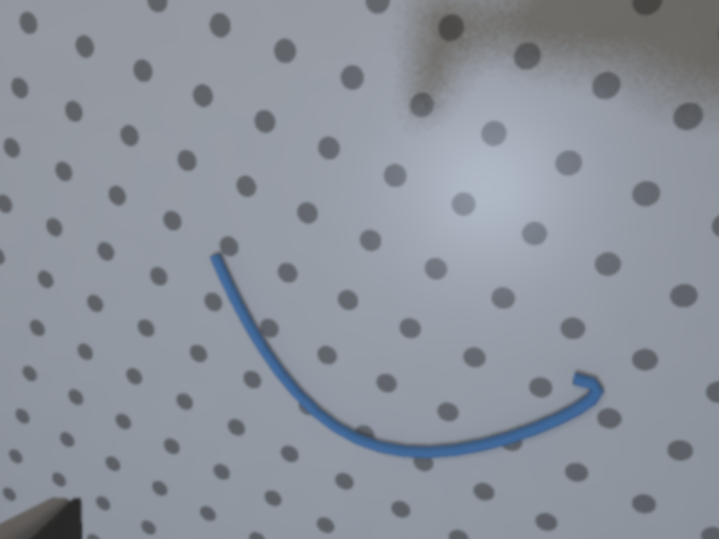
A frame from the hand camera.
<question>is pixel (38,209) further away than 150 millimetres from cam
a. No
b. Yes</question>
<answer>b.</answer>
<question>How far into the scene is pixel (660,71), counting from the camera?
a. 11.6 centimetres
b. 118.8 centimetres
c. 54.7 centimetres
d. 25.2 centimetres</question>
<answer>d.</answer>
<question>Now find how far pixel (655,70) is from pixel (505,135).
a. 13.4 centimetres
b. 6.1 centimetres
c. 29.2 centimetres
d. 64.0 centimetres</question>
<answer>b.</answer>
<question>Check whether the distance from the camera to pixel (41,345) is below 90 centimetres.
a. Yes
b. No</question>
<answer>a.</answer>
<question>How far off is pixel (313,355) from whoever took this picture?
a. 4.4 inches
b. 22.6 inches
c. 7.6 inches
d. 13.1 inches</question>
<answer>d.</answer>
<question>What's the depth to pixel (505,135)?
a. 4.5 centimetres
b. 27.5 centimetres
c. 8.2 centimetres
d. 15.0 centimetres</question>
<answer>b.</answer>
